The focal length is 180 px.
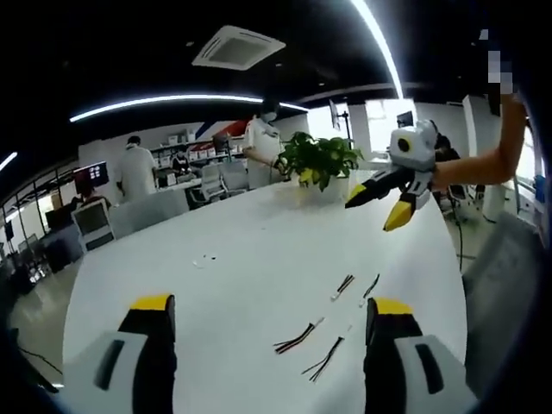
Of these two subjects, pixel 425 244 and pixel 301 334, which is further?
pixel 425 244

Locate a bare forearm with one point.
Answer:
[479, 166]

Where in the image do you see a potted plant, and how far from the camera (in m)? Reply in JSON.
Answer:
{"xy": [319, 159], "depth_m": 0.728}

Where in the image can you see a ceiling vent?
(238, 47)

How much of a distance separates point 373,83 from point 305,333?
18.660ft

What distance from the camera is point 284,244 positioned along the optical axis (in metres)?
0.505

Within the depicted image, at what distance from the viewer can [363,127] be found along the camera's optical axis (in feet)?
15.485

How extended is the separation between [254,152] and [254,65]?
112.74 inches

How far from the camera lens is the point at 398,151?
24.0 centimetres

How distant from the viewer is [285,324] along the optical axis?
0.247m

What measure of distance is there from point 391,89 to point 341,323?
6.038 metres

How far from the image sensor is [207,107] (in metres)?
4.750

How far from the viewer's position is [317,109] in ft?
17.406

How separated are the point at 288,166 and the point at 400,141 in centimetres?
65.7

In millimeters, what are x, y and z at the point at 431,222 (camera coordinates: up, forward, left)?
(-28, 462, -549)

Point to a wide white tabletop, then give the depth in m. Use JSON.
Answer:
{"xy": [259, 250], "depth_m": 0.490}

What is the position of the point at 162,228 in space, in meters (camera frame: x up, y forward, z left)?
(-0.070, 0.787, 0.565)

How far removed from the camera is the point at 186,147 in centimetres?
530.8

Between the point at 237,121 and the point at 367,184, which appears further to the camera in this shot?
the point at 237,121

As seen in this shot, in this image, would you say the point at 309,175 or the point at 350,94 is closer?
the point at 309,175

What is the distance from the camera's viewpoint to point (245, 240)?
56.0 centimetres
